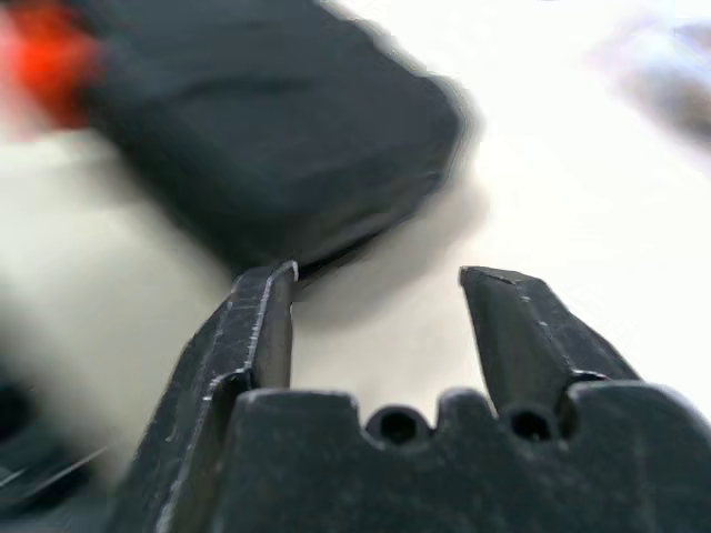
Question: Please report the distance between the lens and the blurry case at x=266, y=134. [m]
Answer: I'd say 0.151 m.

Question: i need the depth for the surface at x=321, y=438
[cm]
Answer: Around 5.5 cm.

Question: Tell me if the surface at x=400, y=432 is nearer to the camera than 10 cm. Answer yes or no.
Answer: yes

